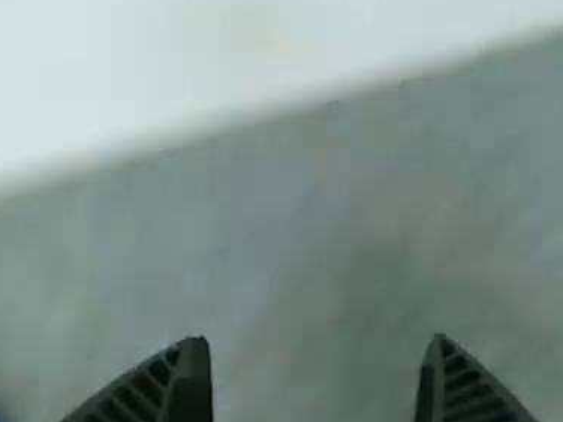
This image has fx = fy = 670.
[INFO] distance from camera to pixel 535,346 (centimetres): 37.3
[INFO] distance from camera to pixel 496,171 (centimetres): 44.0
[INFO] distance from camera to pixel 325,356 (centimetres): 37.4
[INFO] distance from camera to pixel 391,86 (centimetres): 48.7
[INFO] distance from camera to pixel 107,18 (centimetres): 39.7
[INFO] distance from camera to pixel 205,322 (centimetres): 38.8
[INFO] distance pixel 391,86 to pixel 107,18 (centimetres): 20.2
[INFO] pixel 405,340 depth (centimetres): 37.7
